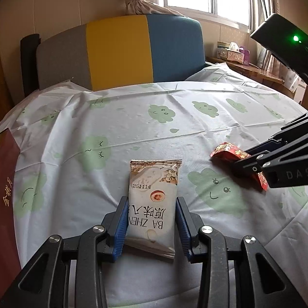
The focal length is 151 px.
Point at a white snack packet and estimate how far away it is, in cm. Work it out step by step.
Location: (153, 205)
Endpoints: (128, 205), (175, 209)
Size in pixels = √((175 − 128)² + (209 − 205)²) = 47 px
Real size ≈ 3.5 cm
Depth = focal length × real size / size in pixels = 151 × 3.5 / 47 = 11.2 cm
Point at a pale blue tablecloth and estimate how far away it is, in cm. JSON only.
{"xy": [155, 127], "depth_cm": 21.2}
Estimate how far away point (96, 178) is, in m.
0.146
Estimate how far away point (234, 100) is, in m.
0.304
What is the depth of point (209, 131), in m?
0.208
